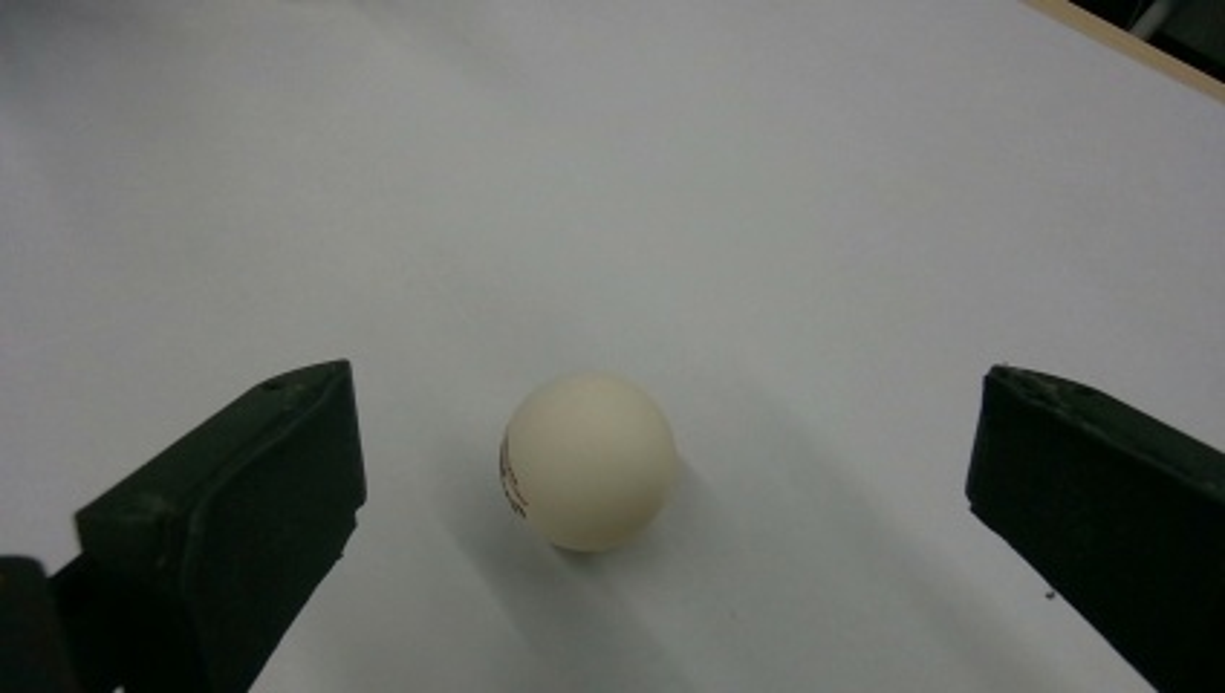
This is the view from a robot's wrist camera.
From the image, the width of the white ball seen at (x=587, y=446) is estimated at 3.6 centimeters.
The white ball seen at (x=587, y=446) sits 12.8 centimeters from the camera.
